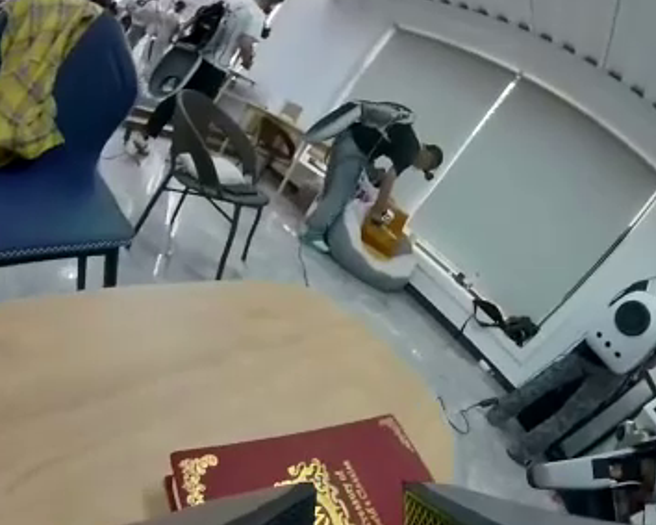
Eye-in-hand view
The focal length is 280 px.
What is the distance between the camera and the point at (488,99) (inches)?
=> 103.5 inches
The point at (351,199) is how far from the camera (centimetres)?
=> 245.9 centimetres
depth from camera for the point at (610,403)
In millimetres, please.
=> 1254 millimetres
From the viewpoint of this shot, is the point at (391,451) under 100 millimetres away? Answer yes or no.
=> no
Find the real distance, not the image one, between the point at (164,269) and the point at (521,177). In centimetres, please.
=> 291.0 centimetres
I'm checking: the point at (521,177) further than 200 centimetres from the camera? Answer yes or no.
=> yes
